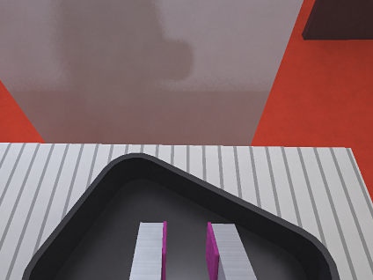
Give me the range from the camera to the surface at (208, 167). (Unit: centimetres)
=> 35.8 cm
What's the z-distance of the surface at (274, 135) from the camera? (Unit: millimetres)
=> 1540 mm
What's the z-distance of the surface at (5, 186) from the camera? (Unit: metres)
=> 0.337 m
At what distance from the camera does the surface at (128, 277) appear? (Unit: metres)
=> 0.279 m
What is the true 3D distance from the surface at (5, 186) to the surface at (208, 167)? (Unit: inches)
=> 10.3 in
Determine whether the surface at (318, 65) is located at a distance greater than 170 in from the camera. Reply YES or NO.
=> NO
